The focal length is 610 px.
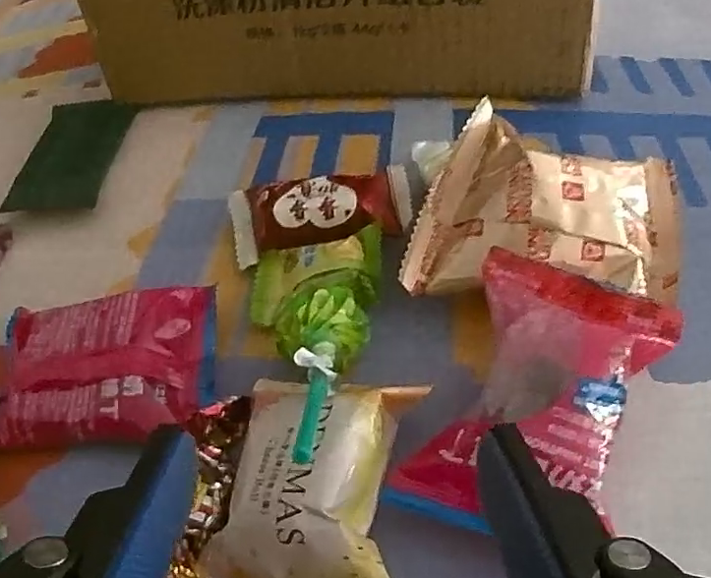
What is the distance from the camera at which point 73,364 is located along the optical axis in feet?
0.548

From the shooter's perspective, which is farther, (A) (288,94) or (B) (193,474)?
(A) (288,94)

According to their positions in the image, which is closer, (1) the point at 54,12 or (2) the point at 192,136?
(2) the point at 192,136

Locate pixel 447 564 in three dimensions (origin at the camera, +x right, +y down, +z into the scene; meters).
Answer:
(0.022, 0.066, 0.134)

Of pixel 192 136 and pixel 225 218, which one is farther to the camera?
pixel 192 136

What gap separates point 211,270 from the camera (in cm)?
20.8

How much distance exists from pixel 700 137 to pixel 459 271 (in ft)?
0.485

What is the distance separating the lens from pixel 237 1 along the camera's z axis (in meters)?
0.233

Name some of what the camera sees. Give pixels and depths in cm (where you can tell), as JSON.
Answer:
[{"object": "gold foil candy", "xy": [210, 461]}, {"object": "pink packet", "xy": [112, 373], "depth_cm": 16.3}, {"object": "cream packet", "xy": [319, 481], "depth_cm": 12.3}]

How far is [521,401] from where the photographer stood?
0.424 ft

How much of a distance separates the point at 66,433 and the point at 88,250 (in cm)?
8.9

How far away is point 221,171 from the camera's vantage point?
0.805 ft

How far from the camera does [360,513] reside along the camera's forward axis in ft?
0.401

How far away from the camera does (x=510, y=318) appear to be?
0.481 ft

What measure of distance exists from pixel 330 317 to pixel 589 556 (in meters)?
0.098

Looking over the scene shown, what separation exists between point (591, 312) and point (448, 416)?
48 millimetres

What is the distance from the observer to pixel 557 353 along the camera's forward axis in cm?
13.3

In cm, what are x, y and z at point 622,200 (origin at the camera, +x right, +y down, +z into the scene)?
(7.8, -2.6, 16.5)
